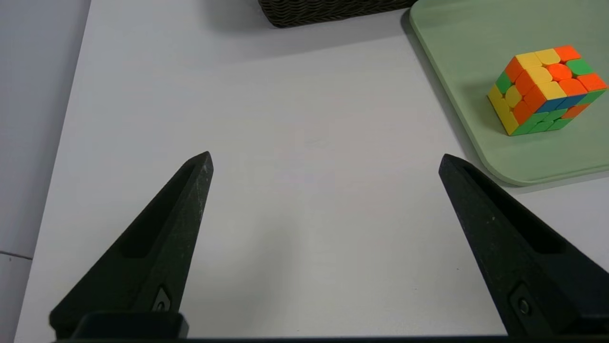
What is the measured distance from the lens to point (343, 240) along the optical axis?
268mm

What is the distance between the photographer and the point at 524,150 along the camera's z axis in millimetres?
293

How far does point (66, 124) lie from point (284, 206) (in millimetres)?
276

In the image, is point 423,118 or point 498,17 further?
point 498,17

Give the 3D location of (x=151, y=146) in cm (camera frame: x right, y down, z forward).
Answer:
(-16.3, -2.9, 32.6)

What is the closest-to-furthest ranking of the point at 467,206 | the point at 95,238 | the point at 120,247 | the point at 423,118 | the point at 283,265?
the point at 120,247, the point at 467,206, the point at 283,265, the point at 95,238, the point at 423,118

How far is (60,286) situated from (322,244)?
0.761ft

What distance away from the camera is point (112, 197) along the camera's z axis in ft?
0.989

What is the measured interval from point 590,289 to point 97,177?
37.0 cm

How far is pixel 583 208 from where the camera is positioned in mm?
266

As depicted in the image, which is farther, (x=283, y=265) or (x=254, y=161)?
(x=254, y=161)

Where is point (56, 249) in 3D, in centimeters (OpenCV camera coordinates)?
(-22.9, 7.0, 28.1)

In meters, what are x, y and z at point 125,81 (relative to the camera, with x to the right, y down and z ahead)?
(-0.218, -0.112, 0.372)

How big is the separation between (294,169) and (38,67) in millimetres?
315

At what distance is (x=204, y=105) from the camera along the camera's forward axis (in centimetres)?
34.6

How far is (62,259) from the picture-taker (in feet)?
0.905

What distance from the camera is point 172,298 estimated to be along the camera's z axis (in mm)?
82

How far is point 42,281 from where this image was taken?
268 millimetres

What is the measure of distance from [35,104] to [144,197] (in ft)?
0.565

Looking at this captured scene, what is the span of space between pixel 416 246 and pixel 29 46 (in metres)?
0.455

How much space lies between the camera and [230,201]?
0.955 ft

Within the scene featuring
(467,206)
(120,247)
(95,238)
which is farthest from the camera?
(95,238)

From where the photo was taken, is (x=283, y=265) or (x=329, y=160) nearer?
(x=283, y=265)
